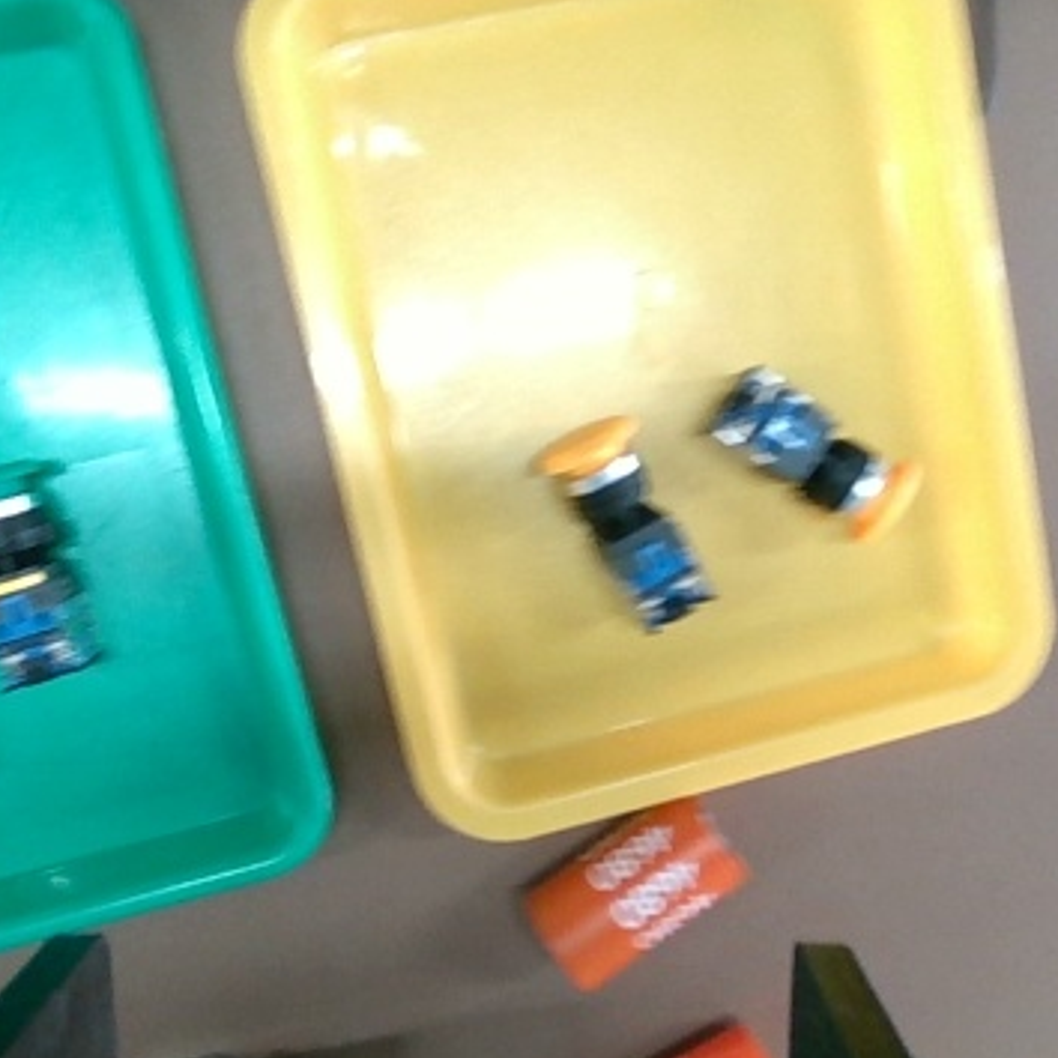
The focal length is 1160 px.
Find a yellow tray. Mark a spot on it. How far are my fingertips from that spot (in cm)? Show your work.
Where the fingertips would meet: at (463, 972), depth ≈ 16.4 cm
Yellow tray: at (608, 156), depth ≈ 44.8 cm
Forward = object depth - fingertip depth = 44.8 - 16.4 = 28.4 cm
Right of the fingertips ≈ 3.7 cm
Down from the fingertips ≈ -21.3 cm
Total distance = √(forward² + right² + down²) = √(28.4² + 3.7² + (-21.3)²) = 35.7 cm
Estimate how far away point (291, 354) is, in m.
0.44
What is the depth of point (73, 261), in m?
0.42
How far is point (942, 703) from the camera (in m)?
0.47
